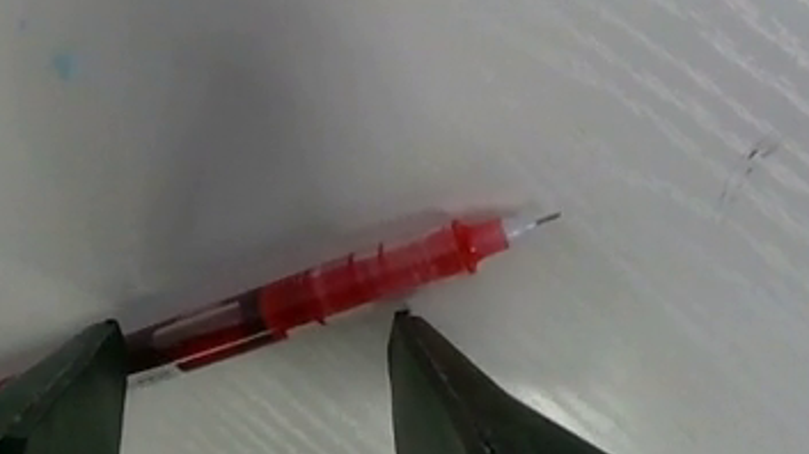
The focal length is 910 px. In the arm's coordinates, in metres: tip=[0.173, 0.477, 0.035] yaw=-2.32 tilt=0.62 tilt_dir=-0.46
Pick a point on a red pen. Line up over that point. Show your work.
Red pen: at (250, 319)
Spot straight below the gripper: (259, 334)
Error right in the image ~ -0.002 m
Error up in the image ~ 0.002 m
Image right, in the arm's axes = (cos(yaw), sin(yaw)) = (cos(-2.32), sin(-2.32)) = (-0.681, -0.732)
Image up, in the arm's axes = (-sin(yaw), cos(yaw)) = (0.732, -0.681)
Move = error right * image right + error up * image up = -0.002 * (-0.681, -0.732) + 0.002 * (0.732, -0.681) = (0.003, 0.000) m
Goal = tip + move = (0.173, 0.477) + (0.003, 0.000) = (0.176, 0.477) m
Distance to move = sqrt(0.003**2 + 0.000**2) = 0.003 m
Lined up to begin with (within 0.02 m)? 0.003 < 0.02, so yes
